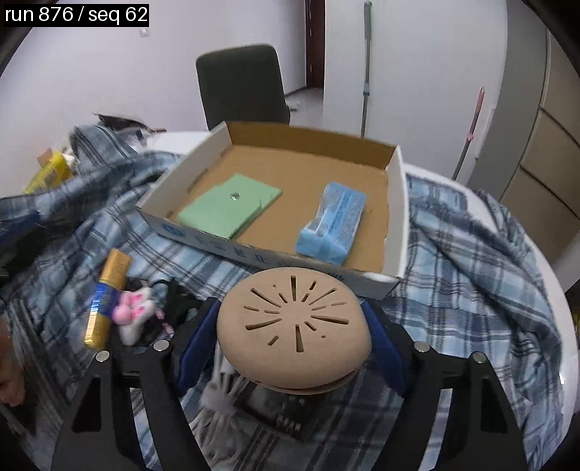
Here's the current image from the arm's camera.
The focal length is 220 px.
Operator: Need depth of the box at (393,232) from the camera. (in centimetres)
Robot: 18.0
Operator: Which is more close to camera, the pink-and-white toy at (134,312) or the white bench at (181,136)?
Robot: pink-and-white toy
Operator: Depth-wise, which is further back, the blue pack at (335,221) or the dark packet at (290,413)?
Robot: blue pack
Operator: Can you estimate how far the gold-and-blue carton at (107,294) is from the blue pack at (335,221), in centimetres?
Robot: 18.9
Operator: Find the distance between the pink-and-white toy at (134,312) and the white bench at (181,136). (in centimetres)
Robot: 39.6
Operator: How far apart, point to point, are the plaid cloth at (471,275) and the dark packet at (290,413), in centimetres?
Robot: 19.7
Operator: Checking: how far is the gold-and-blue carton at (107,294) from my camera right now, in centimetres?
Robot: 12.2
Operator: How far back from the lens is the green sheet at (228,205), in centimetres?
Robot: 22.1
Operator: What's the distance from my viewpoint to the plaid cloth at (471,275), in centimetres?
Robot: 16.0
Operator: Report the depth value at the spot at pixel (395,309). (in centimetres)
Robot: 15.5
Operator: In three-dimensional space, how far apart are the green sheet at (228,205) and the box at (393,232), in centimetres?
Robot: 16.1
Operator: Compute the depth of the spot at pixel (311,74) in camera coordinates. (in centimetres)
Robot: 305.0
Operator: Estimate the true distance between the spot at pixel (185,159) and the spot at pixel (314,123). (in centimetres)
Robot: 234.0
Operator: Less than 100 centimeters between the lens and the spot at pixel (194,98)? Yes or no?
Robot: no
